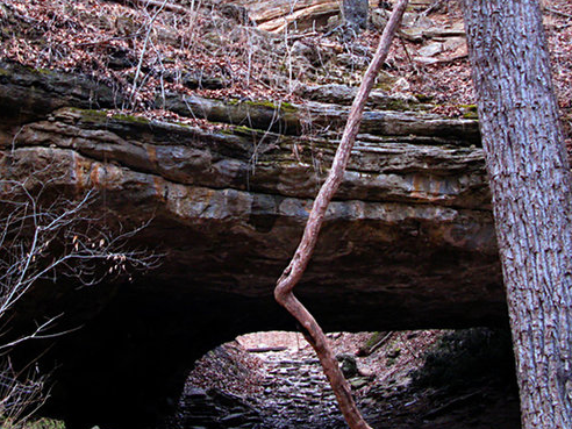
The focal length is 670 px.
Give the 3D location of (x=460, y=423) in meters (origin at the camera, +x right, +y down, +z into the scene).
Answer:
(3.28, 3.91, 12.93)

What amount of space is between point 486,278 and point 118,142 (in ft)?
18.2

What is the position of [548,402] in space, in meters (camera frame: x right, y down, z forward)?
(1.57, 1.12, 4.13)

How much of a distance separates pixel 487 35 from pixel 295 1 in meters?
8.13

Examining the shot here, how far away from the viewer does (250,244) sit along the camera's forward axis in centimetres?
852

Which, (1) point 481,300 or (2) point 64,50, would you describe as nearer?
(2) point 64,50

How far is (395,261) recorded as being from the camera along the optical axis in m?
9.18

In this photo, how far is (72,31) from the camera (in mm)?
7931

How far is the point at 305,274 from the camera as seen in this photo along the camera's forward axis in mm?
9384

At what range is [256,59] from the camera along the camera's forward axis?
906 centimetres

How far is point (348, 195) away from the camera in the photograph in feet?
26.6

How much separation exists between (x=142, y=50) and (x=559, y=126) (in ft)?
16.9

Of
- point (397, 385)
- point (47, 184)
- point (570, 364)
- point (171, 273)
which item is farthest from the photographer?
point (397, 385)

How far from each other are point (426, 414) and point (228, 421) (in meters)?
4.19

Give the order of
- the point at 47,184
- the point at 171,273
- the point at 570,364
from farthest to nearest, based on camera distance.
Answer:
the point at 171,273, the point at 47,184, the point at 570,364

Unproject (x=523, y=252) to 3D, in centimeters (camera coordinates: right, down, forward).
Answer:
(151, 24, 431)

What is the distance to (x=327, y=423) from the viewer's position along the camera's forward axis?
13922mm

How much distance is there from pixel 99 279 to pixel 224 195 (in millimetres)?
1908

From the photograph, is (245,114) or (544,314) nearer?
(544,314)

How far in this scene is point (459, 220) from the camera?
846 cm

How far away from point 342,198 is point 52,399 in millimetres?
5741

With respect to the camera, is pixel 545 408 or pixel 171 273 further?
pixel 171 273

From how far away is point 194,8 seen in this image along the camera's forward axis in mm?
9609
